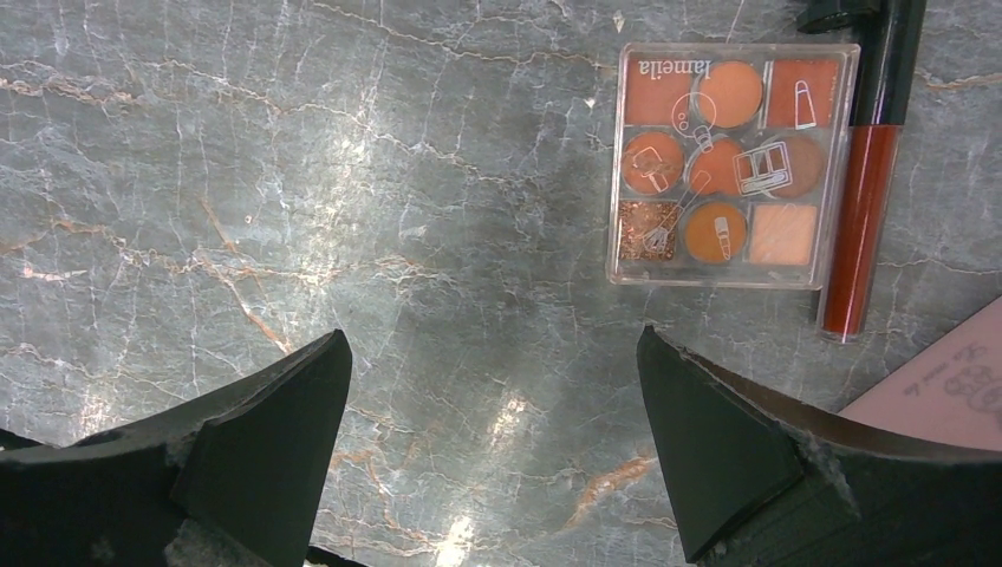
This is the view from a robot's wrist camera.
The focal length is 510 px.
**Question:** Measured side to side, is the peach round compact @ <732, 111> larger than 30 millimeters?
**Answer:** Yes.

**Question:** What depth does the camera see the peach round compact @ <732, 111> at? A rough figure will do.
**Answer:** Roughly 15 centimeters from the viewpoint.

